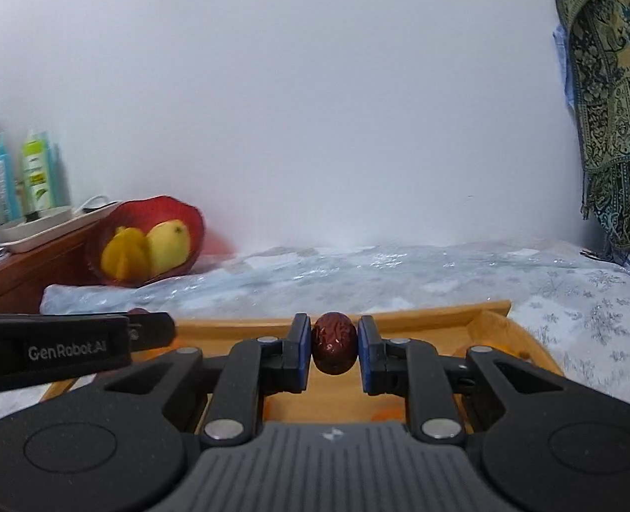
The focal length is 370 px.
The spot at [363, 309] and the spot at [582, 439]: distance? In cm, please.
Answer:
34.3
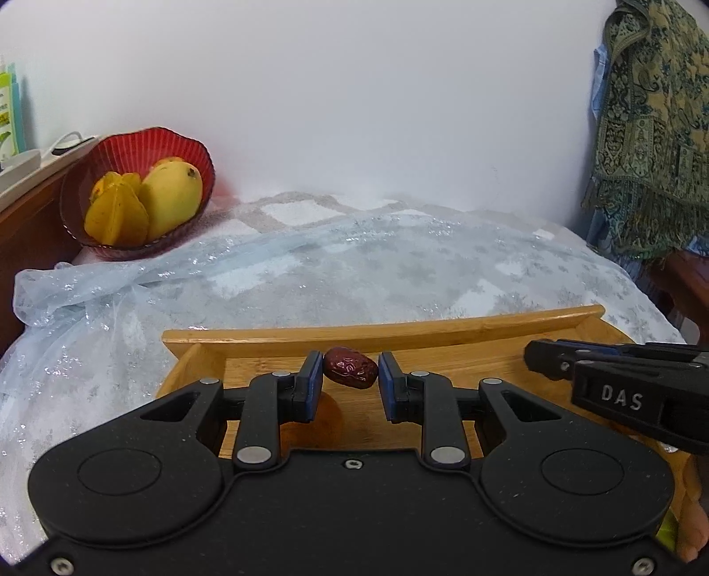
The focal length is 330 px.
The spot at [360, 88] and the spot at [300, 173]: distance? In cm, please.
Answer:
16.4
